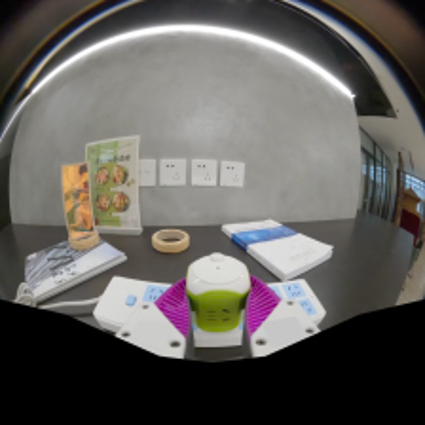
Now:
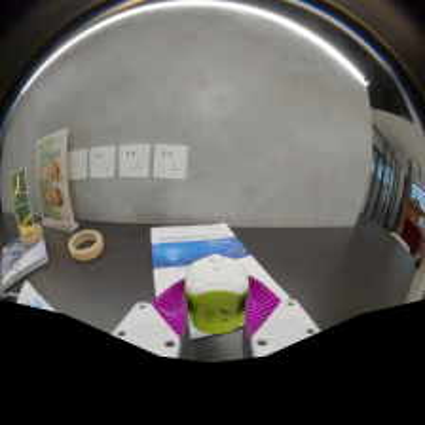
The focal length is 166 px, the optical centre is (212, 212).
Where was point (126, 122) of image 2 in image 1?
[196, 141]
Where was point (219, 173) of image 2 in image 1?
[264, 182]
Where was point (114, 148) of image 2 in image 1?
[186, 161]
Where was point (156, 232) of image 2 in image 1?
[229, 227]
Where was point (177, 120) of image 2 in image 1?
[235, 143]
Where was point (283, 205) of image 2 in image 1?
[305, 204]
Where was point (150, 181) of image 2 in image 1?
[217, 188]
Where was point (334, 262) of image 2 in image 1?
[348, 237]
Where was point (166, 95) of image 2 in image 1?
[225, 124]
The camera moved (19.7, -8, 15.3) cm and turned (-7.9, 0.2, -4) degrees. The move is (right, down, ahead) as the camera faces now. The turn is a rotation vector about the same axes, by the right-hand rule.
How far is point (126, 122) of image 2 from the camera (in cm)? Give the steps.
In image 1: (196, 141)
Lens distortion: too large to triangulate
Depth by eye ~ 36.1 cm
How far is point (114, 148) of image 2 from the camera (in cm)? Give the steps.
In image 1: (186, 161)
Lens distortion: too large to triangulate
Depth by eye ~ 38.5 cm
